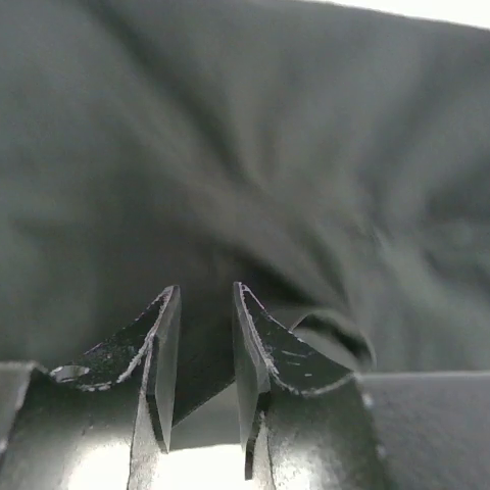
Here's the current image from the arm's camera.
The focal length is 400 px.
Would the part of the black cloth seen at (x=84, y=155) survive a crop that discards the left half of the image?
No.
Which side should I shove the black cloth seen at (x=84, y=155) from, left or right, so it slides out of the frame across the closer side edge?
Right.
